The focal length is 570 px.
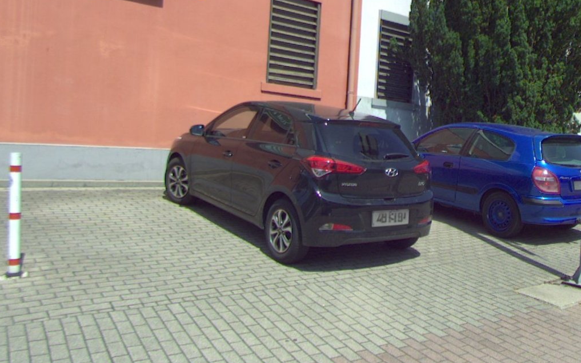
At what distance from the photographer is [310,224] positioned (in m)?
5.15

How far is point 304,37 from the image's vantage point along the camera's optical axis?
10176mm

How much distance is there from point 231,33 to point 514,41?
475 cm

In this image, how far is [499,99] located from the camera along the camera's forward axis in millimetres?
9520

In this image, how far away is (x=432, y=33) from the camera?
9.87m

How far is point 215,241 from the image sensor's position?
239 inches

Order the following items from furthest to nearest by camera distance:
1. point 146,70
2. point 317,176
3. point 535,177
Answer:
point 146,70
point 535,177
point 317,176

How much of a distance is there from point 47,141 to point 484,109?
6819 mm

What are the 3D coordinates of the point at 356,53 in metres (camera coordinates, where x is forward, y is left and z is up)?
(10.61, -1.25, 2.34)

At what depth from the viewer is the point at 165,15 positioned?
8795 mm

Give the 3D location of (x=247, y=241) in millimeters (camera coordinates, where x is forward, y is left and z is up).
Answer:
(6166, 426, -607)

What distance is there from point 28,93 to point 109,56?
1124 millimetres

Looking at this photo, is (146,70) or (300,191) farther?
(146,70)

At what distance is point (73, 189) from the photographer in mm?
7866

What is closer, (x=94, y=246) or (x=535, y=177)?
(x=94, y=246)

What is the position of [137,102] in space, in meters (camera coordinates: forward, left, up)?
(8.69, 2.18, 1.12)

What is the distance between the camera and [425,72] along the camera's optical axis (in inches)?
413

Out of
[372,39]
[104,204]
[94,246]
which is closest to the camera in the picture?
[94,246]

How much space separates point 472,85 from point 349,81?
2260 millimetres

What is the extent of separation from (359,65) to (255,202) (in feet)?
17.7

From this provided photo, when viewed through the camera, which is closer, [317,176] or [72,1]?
[317,176]

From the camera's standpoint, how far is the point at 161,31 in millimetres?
8784

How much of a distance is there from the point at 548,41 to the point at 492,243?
14.4 feet
